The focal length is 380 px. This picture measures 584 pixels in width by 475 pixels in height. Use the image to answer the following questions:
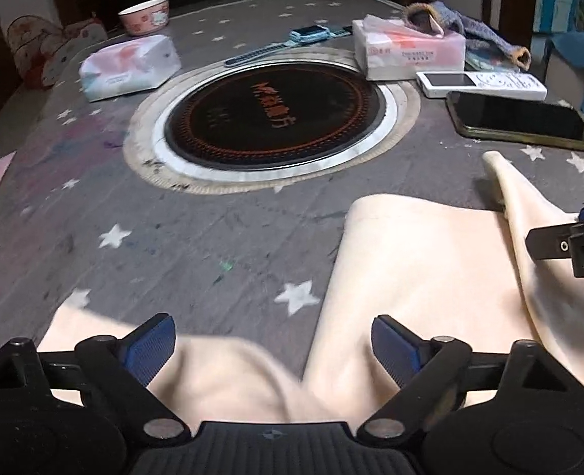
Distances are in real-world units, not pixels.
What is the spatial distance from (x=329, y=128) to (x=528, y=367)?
0.956 feet

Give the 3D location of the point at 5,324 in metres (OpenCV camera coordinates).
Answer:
(-0.209, 0.066, 0.214)

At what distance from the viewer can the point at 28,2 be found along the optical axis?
249.5 centimetres

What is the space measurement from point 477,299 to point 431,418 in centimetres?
14.4

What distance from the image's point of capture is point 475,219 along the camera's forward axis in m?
0.226

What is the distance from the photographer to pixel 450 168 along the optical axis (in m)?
0.277

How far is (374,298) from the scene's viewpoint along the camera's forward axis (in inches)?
7.74

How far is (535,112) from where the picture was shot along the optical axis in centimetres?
30.8

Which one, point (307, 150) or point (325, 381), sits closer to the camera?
point (325, 381)

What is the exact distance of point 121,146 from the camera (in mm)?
357

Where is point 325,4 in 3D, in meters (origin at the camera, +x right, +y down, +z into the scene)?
(0.073, -0.475, 0.669)

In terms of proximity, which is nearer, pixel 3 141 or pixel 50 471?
pixel 50 471

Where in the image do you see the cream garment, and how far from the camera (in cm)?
(421, 257), 21.3 cm

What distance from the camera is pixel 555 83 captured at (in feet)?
3.221

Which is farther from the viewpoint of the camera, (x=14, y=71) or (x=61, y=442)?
(x=14, y=71)

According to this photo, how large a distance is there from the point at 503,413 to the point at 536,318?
148 mm

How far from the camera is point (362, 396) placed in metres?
0.164

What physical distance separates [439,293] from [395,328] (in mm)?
85
